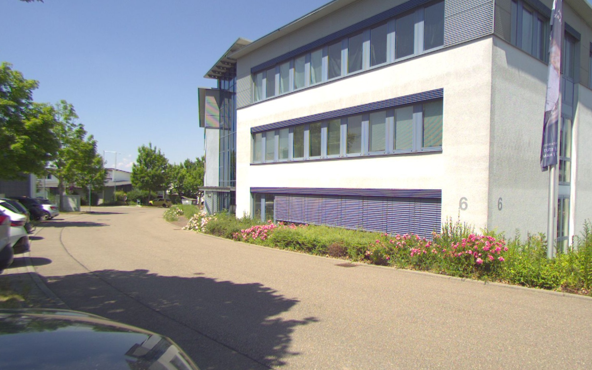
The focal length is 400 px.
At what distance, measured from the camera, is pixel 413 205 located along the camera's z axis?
13837mm

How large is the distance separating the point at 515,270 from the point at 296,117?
1327 centimetres

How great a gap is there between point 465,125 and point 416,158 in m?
2.02

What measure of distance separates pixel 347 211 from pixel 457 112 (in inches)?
235

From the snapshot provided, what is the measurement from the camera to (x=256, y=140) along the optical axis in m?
22.8

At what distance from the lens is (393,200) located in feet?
47.9

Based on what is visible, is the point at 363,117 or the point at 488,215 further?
the point at 363,117

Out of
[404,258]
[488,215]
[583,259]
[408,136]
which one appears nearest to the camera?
[583,259]

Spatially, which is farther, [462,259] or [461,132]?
[461,132]

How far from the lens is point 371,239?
35.1 ft

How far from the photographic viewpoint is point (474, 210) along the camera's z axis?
11.9 meters

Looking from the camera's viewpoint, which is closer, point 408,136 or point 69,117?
point 408,136

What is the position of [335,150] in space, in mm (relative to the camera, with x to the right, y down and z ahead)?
(1746, -1470, 17368)

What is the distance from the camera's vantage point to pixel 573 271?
23.6 ft

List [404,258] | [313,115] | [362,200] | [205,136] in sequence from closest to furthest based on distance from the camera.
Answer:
[404,258], [362,200], [313,115], [205,136]

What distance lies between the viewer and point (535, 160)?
13451 mm

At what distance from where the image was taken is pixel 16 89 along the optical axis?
20876mm

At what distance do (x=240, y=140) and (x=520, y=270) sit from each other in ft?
59.4

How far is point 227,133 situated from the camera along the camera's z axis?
29.1m

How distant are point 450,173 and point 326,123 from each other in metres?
6.66

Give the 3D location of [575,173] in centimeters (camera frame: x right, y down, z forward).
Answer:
(1181, -49, 1619)

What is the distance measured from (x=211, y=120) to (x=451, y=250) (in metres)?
25.6

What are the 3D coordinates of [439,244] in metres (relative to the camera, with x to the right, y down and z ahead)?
(3.51, 1.39, 9.53)
